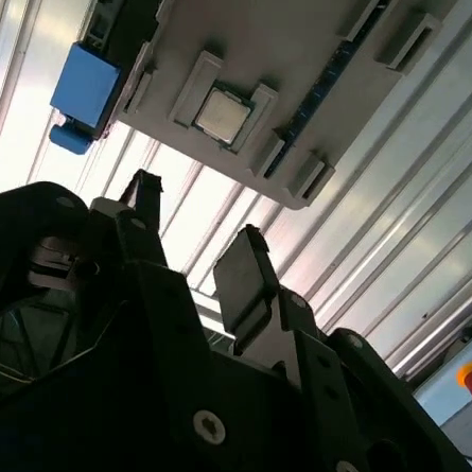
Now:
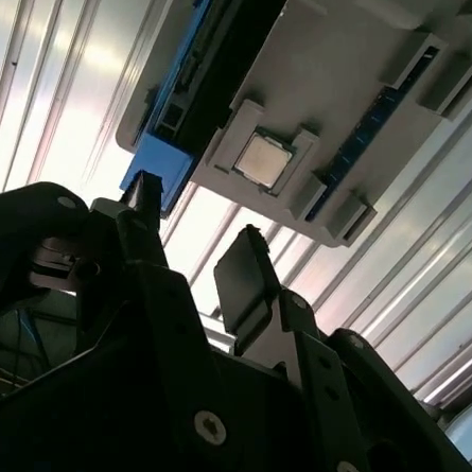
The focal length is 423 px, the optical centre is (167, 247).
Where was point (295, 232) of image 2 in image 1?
[258, 194]
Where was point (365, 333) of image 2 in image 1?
[330, 301]
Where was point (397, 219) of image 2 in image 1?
[358, 183]
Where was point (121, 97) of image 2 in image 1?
hidden
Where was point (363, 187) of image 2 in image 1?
[323, 147]
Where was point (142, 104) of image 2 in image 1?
hidden
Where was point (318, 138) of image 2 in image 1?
[277, 93]
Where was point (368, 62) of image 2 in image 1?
[325, 15]
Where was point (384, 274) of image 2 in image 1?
[347, 239]
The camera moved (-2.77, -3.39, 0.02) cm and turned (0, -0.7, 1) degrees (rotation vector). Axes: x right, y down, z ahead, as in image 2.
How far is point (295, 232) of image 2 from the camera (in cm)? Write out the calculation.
Same point in image 1: (258, 194)
Lens distortion: small
With the camera's turn undone = (258, 194) rotated by (0, 0.7, -1) degrees = (262, 192)
Parallax in y = 192 - 232 = -40 px
Pixels from centre = 192 - 247 = -55 px
Depth = (focal length * move down - pixels from centre * move ahead) / parallax = (423 * (-3.39) - (-55) * 0.02) / (-40) = (-1433.97 - (-1.1)) / (-40) = -1432.87 / (-40) = 35.8 cm
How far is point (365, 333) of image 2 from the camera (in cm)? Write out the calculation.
Same point in image 1: (330, 301)
Lens distortion: small
With the camera's turn undone = (330, 301) rotated by (0, 0.7, -1) degrees = (337, 298)
Parallax in y = 298 - 333 = -35 px
Pixels from centre = 298 - 247 = 51 px
Depth = (focal length * move down - pixels from centre * move ahead) / parallax = (423 * (-3.39) - 51 * 0.02) / (-35) = (-1433.97 - 1.02) / (-35) = -1434.99 / (-35) = 41.0 cm
